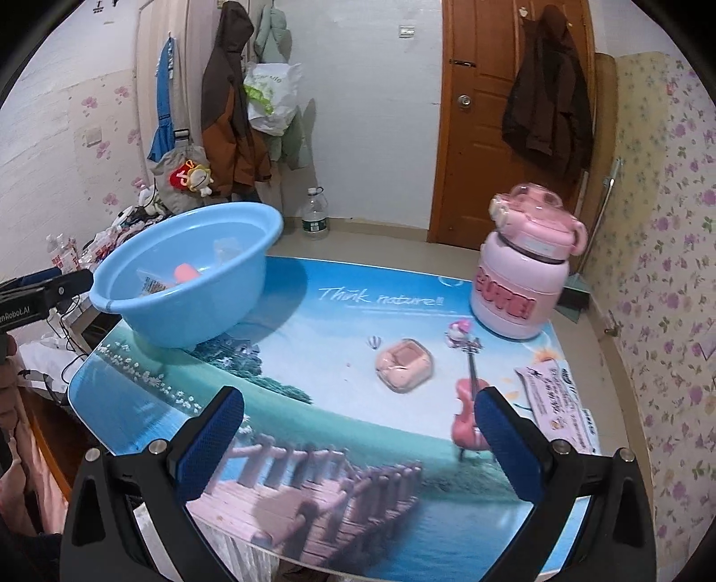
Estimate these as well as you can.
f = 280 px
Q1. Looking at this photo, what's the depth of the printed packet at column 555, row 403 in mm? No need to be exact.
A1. 192 mm, roughly.

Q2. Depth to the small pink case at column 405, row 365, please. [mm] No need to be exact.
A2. It's roughly 218 mm from the lens.

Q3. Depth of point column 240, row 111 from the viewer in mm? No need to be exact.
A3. Depth: 815 mm.

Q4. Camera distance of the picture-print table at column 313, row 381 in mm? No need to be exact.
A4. That's 235 mm.

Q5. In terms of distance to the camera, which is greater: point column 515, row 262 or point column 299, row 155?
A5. Farther: point column 299, row 155

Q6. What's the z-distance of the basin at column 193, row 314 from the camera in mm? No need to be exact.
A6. 212 mm.

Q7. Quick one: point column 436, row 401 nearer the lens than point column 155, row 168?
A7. yes

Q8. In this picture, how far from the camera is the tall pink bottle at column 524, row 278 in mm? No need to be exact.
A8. 227 mm.

